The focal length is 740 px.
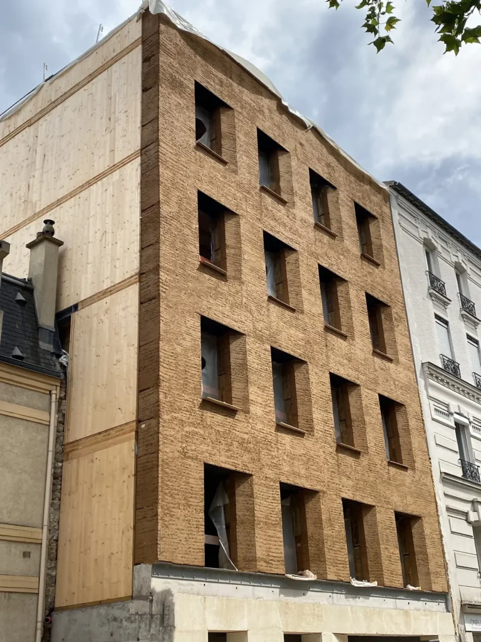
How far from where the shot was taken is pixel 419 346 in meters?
25.5

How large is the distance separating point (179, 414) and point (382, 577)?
25.6 ft

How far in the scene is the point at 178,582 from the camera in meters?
14.1

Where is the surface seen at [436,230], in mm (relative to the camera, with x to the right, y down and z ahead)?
(7902, -3654, 29828)

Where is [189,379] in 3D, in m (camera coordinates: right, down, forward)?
(-1.12, 1.28, 16.14)

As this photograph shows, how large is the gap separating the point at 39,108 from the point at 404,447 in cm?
1528

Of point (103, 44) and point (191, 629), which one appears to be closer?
point (191, 629)

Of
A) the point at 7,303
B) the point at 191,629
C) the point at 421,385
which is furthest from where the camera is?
the point at 421,385

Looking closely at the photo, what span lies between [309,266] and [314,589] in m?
9.05

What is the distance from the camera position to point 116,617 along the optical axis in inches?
555

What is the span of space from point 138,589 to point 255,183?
452 inches

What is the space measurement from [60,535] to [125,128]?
10.2 meters

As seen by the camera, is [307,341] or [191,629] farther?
[307,341]

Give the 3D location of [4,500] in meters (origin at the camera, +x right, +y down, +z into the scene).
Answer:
(-4.87, 3.71, 15.26)

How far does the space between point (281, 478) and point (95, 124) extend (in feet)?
35.0

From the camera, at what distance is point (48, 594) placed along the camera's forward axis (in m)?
15.4

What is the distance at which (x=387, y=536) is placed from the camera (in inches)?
790

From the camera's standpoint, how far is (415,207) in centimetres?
2878

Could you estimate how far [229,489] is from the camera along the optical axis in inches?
656

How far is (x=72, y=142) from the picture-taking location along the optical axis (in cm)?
2072

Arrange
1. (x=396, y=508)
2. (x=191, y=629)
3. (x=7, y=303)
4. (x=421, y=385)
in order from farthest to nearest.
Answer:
(x=421, y=385)
(x=396, y=508)
(x=7, y=303)
(x=191, y=629)

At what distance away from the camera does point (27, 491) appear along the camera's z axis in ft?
51.5

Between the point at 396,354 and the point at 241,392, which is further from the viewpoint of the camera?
the point at 396,354
